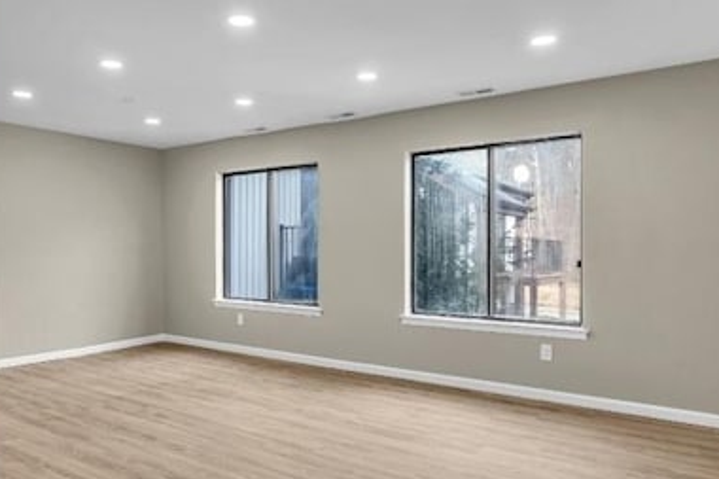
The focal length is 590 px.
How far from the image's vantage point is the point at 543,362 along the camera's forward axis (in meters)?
5.03

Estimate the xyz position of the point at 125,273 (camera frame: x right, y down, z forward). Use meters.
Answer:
(-2.98, 0.43, 7.19)

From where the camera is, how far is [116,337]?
7.04 m

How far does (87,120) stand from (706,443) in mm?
6050

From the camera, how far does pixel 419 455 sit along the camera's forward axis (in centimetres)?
367

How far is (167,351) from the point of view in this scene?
696 centimetres

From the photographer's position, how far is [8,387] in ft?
16.5

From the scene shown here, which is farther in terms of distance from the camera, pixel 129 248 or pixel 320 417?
pixel 129 248

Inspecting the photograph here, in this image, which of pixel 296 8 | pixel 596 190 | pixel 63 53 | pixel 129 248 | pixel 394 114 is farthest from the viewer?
pixel 129 248

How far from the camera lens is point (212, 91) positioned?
16.4 feet

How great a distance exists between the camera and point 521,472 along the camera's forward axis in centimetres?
344

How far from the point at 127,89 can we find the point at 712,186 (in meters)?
4.58

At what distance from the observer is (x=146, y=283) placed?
294 inches

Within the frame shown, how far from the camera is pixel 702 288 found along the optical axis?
441 centimetres

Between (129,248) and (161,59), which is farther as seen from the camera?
(129,248)

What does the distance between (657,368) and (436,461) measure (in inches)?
80.5

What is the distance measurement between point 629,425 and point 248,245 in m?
4.61

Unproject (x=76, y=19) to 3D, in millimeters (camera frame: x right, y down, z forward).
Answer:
(-1678, -1297, 3356)

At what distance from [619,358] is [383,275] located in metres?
2.21

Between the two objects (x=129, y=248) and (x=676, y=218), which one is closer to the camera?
(x=676, y=218)

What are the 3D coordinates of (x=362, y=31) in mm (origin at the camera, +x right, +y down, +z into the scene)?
(4, -1290, 3682)

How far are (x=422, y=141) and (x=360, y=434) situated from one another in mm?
2908

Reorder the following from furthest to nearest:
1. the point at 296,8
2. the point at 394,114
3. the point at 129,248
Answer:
the point at 129,248 > the point at 394,114 > the point at 296,8
